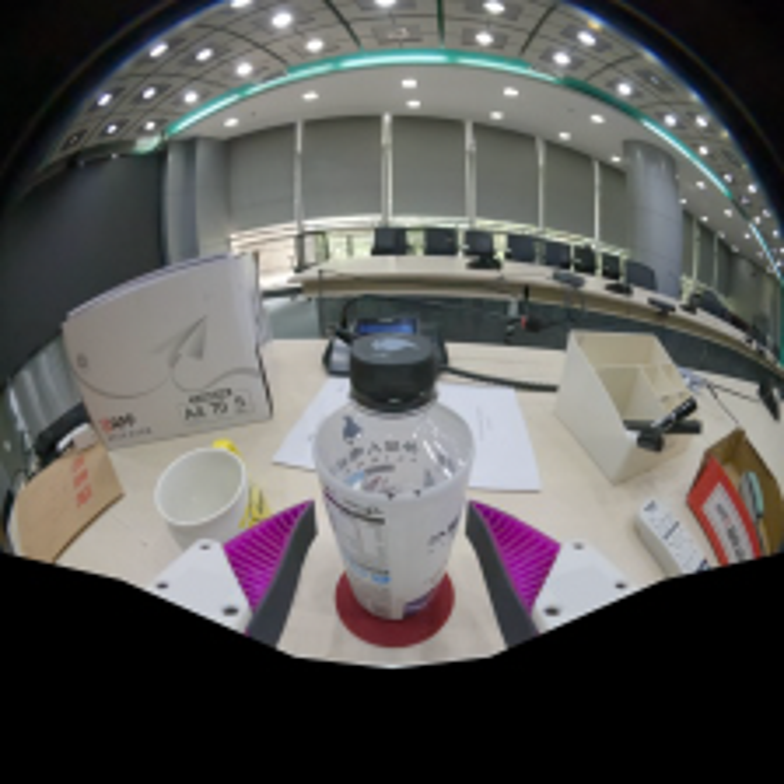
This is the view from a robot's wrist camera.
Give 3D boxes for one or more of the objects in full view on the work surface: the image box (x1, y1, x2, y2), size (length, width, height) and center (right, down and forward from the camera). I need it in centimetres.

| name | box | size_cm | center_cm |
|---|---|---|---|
| white cup | [154, 448, 248, 550] | [8.7, 8.0, 8.6] | [-14.4, 10.5, 20.2] |

